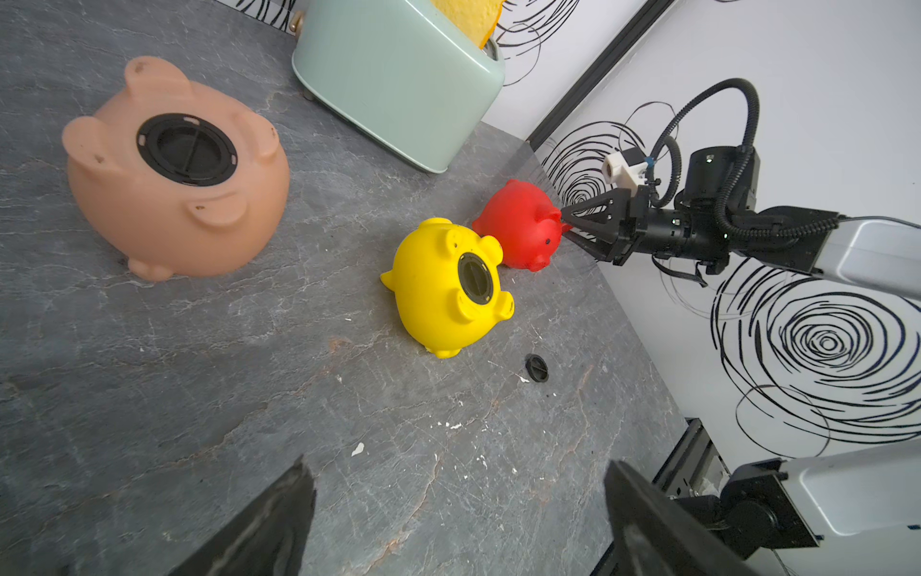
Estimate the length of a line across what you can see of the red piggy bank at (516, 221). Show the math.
Real size ≈ 10.9 cm
Edge pixels: (493, 196), (550, 256)
Size in pixels = √((550 - 493)² + (256 - 196)²) = 83 px
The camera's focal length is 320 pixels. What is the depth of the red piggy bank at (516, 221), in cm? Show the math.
Depth = focal length · real size / size in pixels = 320 · 10.9 / 83 = 42.0 cm
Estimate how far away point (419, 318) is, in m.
0.280
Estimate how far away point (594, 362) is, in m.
0.524
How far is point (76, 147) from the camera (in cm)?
14.9
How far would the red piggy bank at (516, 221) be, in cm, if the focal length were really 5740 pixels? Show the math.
Depth = focal length · real size / size in pixels = 5740 · 10.9 / 83 = 753.8 cm
